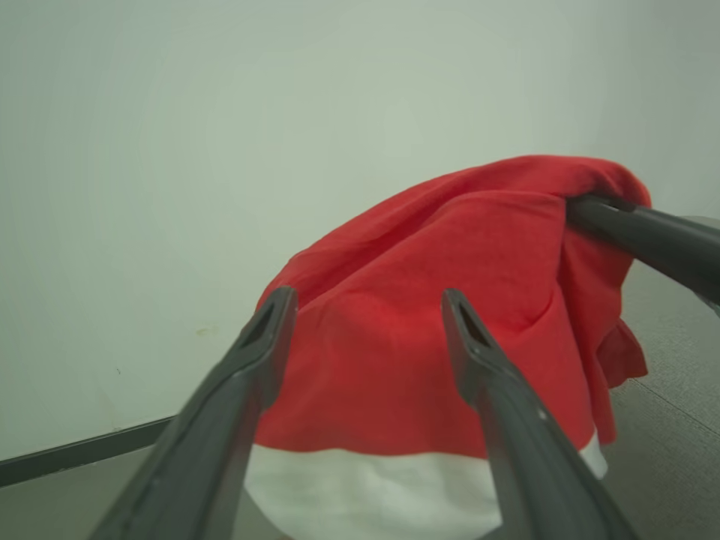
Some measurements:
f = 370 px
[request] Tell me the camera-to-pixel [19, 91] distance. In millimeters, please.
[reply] 345 mm
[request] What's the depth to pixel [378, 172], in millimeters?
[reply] 564 mm
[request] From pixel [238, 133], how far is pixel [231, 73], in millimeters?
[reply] 65 mm
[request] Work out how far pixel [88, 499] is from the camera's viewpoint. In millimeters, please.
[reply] 492 mm
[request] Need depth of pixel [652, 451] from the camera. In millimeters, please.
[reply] 354 mm
